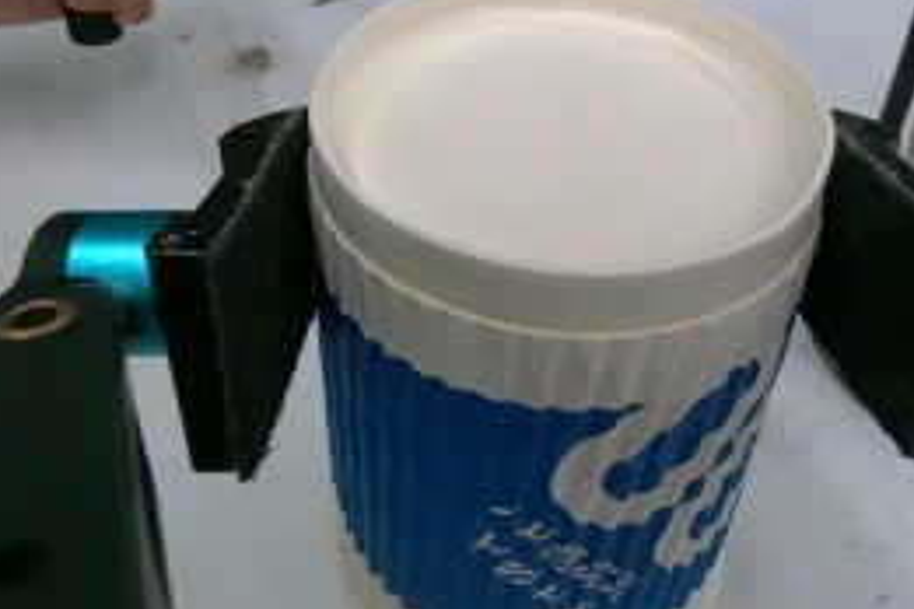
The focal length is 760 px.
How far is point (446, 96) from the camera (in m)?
0.090
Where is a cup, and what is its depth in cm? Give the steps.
Position in the image: (569, 131)
Edges: (330, 297), (796, 297)
Size in pixels = 796 − 330 = 466 px
Real size ≈ 5.0 cm
Depth = focal length × real size ÷ size in pixels = 760 × 5.0 ÷ 466 = 8.2 cm
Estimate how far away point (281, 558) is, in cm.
21.4
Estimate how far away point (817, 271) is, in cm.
9.6
